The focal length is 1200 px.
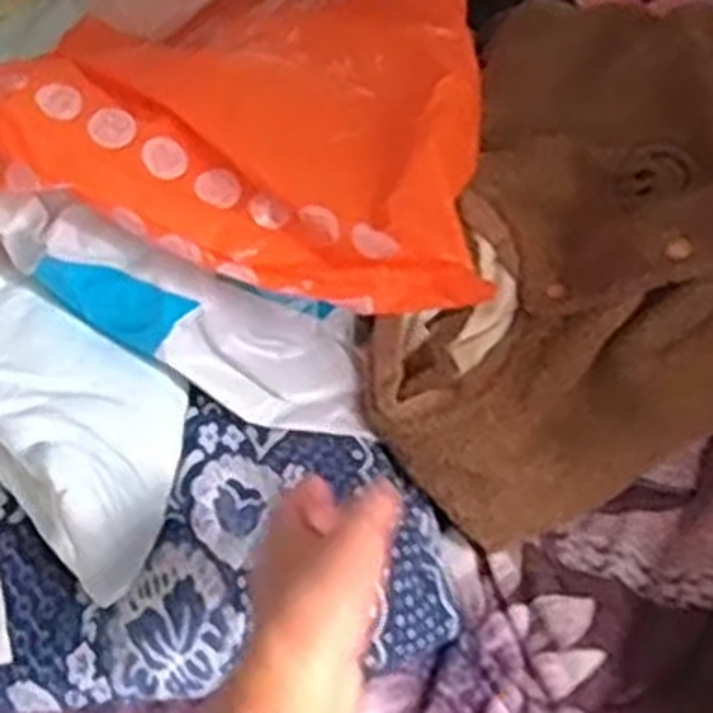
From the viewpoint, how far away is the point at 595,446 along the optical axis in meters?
0.74

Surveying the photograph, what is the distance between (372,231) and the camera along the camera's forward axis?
0.67m

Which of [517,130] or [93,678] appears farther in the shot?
[517,130]

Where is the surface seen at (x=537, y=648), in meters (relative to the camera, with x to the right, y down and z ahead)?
(0.106, 0.172, 0.725)

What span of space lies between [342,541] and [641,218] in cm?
34.2

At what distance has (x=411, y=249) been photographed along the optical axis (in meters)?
0.67

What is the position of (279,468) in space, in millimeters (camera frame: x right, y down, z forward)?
(-48, 69, 743)

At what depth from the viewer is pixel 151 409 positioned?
73.3cm

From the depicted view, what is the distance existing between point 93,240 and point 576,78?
0.32 meters

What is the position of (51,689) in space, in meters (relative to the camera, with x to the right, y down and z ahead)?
(-0.173, 0.188, 0.672)

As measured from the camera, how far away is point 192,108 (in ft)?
2.29

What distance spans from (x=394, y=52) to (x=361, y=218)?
0.437 ft

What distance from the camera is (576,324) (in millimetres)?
748

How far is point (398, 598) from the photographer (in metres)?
0.70

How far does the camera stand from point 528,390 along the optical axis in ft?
2.41

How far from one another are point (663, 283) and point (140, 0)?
464 millimetres

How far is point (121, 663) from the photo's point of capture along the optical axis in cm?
67.8

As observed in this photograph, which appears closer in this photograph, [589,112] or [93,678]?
[93,678]

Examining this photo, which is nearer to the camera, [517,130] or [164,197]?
[164,197]

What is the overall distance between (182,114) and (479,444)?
26.8 centimetres

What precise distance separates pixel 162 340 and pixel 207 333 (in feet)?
0.09
